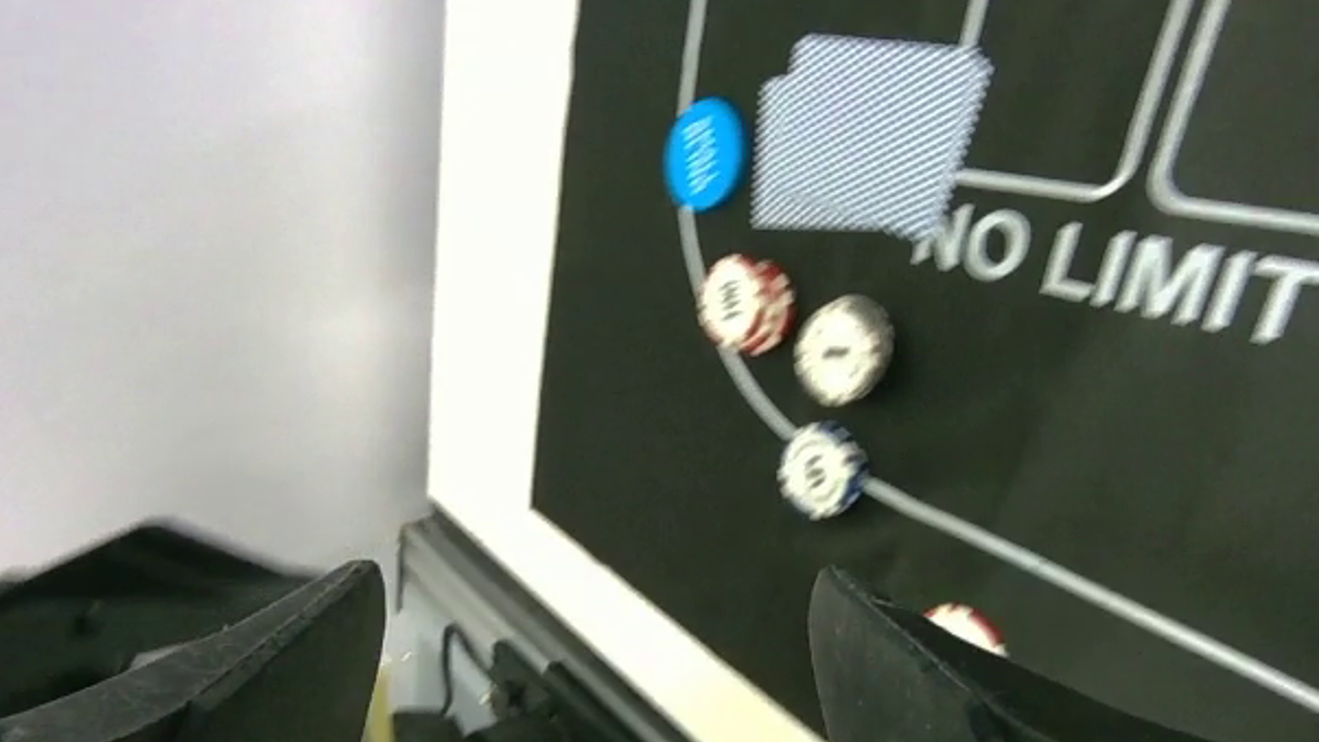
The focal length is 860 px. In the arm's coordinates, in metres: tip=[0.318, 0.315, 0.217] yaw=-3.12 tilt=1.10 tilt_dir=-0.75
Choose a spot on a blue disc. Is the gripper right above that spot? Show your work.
Blue disc: pixel (703, 158)
Spot straight below the gripper: (1155, 459)
Offset right in the picture ≈ -0.212 m
Offset up in the picture ≈ 0.116 m
Picture right, in the arm's axes = (cos(yaw), sin(yaw)) = (cos(-3.12), sin(-3.12)) = (-1.000, -0.022)
Picture up, in the arm's axes = (-sin(yaw), cos(yaw)) = (0.022, -1.000)
Move = offset right * picture right + offset up * picture up = -0.212 * (-1.000, -0.022) + 0.116 * (0.022, -1.000) = (0.215, -0.111) m
Goal = tip + move = (0.318, 0.315) + (0.215, -0.111) = (0.533, 0.204) m
Distance to move = sqrt(0.215^2 + (-0.111)^2) = 0.242 m
Lined up (within 0.02 m)? 0.242 >= 0.02, so no
